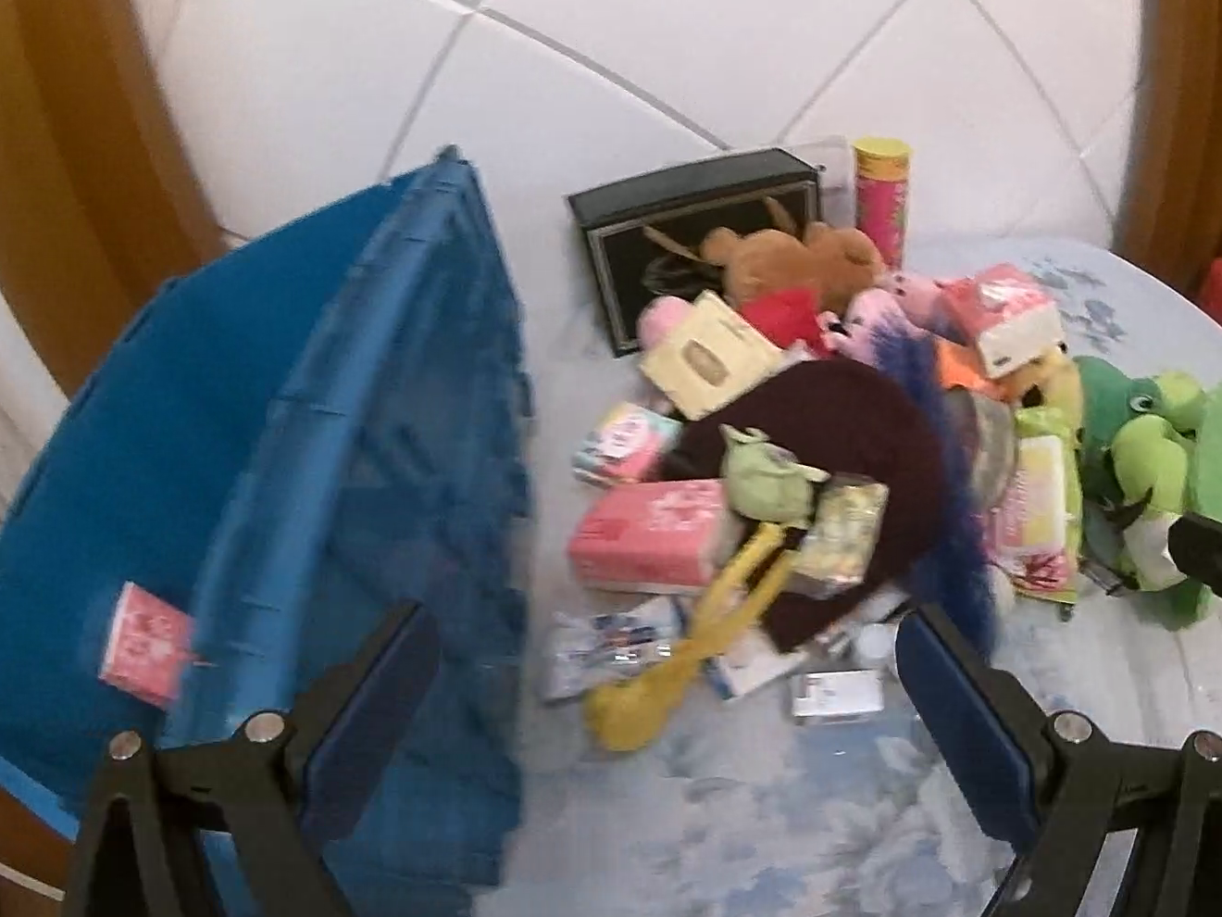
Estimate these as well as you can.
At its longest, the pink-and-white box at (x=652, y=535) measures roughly 12.8 centimetres.
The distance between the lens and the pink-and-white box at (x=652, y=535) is 40.8 centimetres.
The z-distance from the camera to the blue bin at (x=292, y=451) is 19.4 centimetres.
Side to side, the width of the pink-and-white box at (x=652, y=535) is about 8.7 centimetres.
